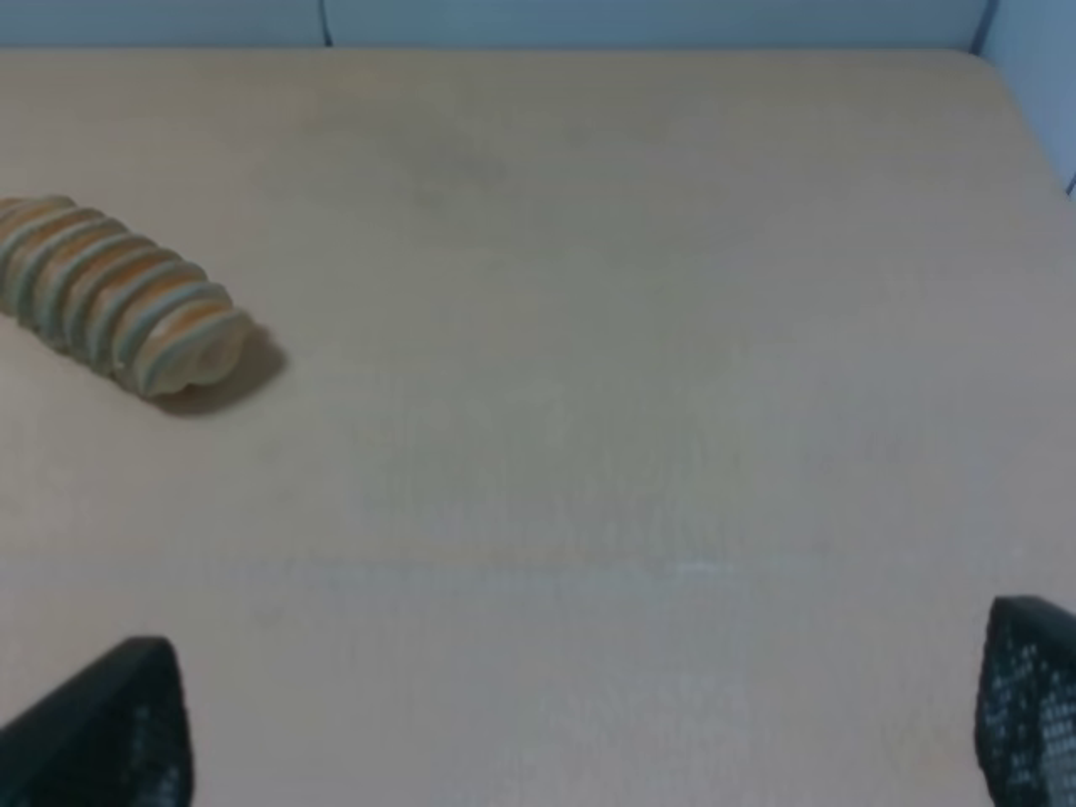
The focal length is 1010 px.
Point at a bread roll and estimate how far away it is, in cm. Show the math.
Position in the image: (120, 310)
Edges: (75, 359), (142, 237)
Span in the image = √((142 - 75)² + (359 - 237)²) = 139 px
Real span ≈ 6.0 cm
Depth = focal length × real span / span in the image = 1010 × 6.0 / 139 = 43.6 cm
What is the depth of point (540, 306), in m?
0.485
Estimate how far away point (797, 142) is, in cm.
57.9
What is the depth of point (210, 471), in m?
0.418
